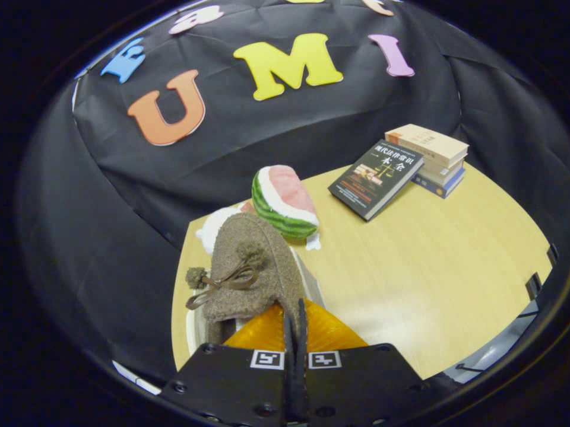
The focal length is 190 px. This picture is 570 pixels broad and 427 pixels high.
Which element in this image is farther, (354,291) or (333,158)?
(333,158)

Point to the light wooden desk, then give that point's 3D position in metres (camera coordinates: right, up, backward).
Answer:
(440,279), at (0.323, -0.160, -0.278)

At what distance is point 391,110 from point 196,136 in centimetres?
82.9

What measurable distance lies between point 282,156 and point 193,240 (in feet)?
1.68

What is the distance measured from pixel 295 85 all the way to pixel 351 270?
71.6cm

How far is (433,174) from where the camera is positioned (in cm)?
41.8

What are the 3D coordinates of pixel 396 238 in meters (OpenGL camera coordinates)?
(0.269, -0.069, -0.406)

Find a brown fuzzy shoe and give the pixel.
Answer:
[250, 273]

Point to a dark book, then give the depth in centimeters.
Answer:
[375,177], 48.5 centimeters

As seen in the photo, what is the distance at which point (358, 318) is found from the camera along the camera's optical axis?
0.30 metres

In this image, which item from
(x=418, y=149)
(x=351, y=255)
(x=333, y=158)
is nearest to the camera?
(x=351, y=255)

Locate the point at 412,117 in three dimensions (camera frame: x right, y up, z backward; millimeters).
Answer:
(589, 535, -643)

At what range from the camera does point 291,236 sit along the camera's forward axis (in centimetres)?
46.9

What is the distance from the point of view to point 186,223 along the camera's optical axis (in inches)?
35.02

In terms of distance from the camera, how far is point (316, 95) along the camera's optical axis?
58.1 cm

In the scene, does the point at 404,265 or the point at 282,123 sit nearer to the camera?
the point at 404,265

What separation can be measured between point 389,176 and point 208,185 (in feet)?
2.26

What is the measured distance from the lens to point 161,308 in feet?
2.27

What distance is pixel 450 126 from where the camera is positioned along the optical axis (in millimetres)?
654

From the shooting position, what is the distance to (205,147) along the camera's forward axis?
665mm

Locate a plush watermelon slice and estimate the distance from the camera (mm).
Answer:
(282, 200), 459 mm
